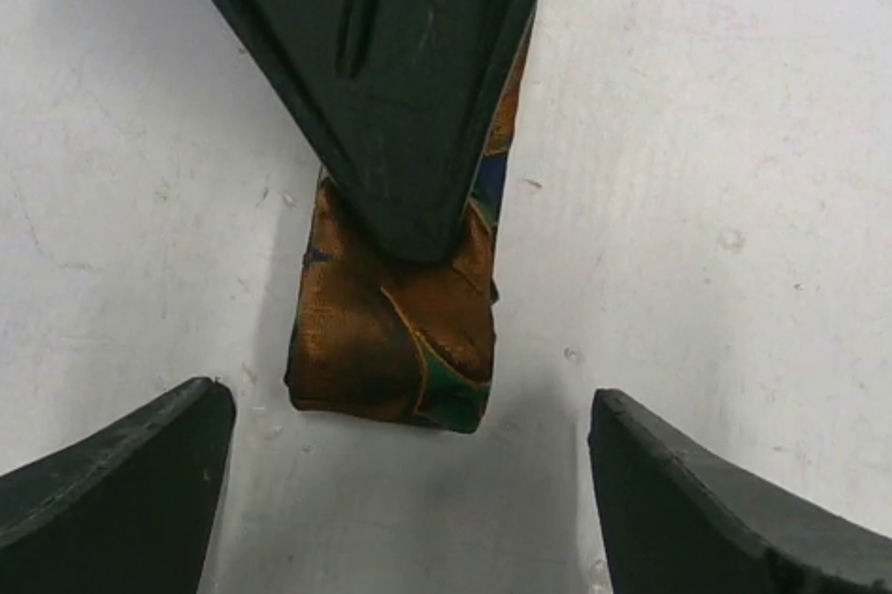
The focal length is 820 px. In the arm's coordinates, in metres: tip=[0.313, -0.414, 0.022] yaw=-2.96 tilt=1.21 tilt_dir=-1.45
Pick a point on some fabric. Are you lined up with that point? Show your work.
Fabric: pixel (389, 355)
Spot straight below the gripper: (404, 402)
Offset right in the picture ≈ -0.004 m
Offset up in the picture ≈ 0.005 m
Picture right, in the arm's axes = (cos(yaw), sin(yaw)) = (cos(-2.96), sin(-2.96)) = (-0.984, -0.181)
Picture up, in the arm's axes = (-sin(yaw), cos(yaw)) = (0.181, -0.984)
Move = offset right × picture right + offset up × picture up = -0.004 × (-0.984, -0.181) + 0.005 × (0.181, -0.984) = (0.005, -0.004) m
Target = tip + move = (0.313, -0.414) + (0.005, -0.004) = (0.318, -0.418) m
Length of the move = √(0.005² + (-0.004)²) = 0.006 m
Lined up (within 0.02 m)? 0.006 < 0.02, so yes
